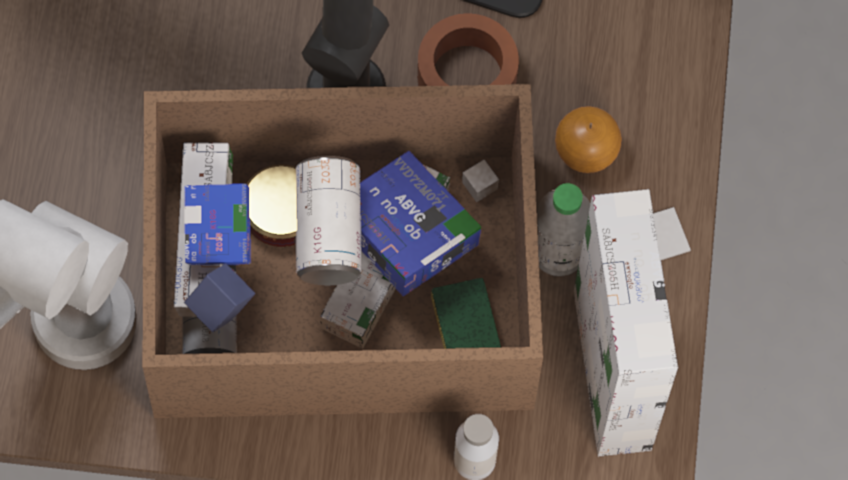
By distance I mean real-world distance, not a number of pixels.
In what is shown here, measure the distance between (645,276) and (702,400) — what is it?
3.528 feet

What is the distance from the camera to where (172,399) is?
3009mm

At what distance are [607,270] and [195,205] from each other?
0.450 m

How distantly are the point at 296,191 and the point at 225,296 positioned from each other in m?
0.142

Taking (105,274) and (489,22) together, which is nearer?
(105,274)

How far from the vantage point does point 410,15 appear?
323.9 cm

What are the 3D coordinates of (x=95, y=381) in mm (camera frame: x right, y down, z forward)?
(-347, 150, 3080)

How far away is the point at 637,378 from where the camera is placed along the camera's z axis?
9.260ft

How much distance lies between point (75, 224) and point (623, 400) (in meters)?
0.572

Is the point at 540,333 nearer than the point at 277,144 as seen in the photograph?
Yes

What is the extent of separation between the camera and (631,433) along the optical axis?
9.828ft

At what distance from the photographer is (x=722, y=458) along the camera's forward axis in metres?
3.857

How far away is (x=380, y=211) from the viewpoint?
3051 millimetres

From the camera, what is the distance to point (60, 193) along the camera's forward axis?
10.352 feet

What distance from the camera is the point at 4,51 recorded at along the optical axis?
10.545 ft

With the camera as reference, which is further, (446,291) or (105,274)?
(446,291)

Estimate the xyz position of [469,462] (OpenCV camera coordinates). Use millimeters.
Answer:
(47, 228, 2993)
